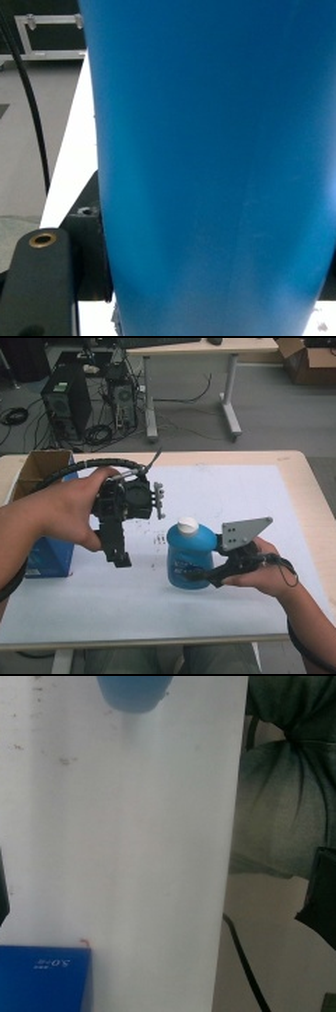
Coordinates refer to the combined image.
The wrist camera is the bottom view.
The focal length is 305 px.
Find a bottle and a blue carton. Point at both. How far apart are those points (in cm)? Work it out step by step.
Bottle: pixel (132, 690), depth ≈ 26.6 cm
Blue carton: pixel (31, 981), depth ≈ 27.6 cm
Offset across the image ≈ 27.6 cm
Depth offset = 27.6 − 26.6 = 1.0 cm
Total distance = √(offset across the image² + depth offset²) = √(27.6² + 1.0²) = 27.6 cm
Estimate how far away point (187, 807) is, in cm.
29.1
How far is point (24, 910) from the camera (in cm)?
31.7
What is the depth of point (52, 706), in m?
0.269
